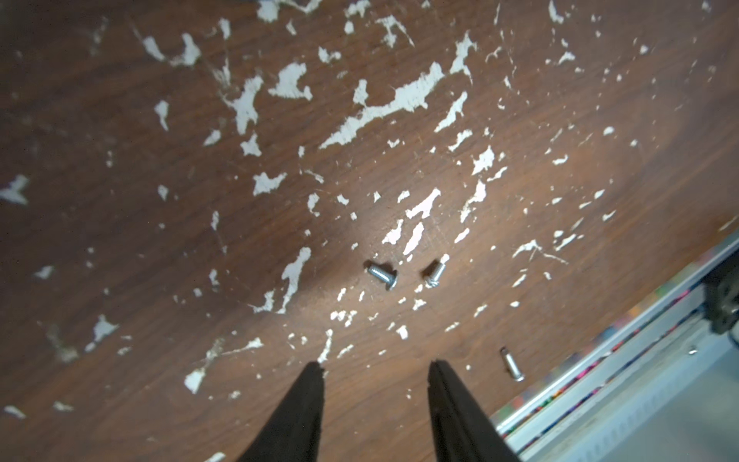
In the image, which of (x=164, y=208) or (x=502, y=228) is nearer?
(x=164, y=208)

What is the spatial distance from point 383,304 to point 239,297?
7.3 cm

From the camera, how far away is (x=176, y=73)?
97mm

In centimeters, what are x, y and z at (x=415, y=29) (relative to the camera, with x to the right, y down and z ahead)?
(2.0, -8.4, 11.7)

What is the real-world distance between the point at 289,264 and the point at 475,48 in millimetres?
134

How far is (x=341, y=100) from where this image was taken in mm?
115

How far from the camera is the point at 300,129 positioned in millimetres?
113

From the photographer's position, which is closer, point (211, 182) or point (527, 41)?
point (211, 182)

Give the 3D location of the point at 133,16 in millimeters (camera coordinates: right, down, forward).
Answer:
(-83, -69, 90)

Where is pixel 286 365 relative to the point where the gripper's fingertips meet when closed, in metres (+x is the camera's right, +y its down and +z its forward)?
(-0.046, 0.018, 0.042)

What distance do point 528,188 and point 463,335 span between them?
0.095 m

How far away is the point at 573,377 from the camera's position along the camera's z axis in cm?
21.6

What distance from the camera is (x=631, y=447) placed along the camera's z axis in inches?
10.46

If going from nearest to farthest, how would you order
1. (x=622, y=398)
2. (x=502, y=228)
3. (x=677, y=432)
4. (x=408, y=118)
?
1. (x=408, y=118)
2. (x=502, y=228)
3. (x=622, y=398)
4. (x=677, y=432)

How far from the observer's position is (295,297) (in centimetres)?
13.0

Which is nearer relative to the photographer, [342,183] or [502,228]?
[342,183]

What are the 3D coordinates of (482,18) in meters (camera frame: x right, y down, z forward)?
(0.053, -0.095, 0.125)

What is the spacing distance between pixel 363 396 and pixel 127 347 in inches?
4.72

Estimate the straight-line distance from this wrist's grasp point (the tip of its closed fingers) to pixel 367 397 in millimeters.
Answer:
77

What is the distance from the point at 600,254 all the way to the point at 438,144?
156 mm

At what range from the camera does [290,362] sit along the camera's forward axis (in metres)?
0.137

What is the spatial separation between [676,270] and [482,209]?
220mm

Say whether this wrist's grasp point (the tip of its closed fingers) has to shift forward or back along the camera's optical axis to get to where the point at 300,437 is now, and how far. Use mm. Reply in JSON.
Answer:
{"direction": "back", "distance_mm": 27}

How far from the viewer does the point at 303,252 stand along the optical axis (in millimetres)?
126

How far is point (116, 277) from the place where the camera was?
0.106m

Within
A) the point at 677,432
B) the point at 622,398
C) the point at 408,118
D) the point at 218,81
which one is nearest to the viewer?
the point at 218,81

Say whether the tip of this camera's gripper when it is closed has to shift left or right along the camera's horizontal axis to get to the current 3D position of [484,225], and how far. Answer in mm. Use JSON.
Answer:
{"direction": "right", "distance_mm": 66}
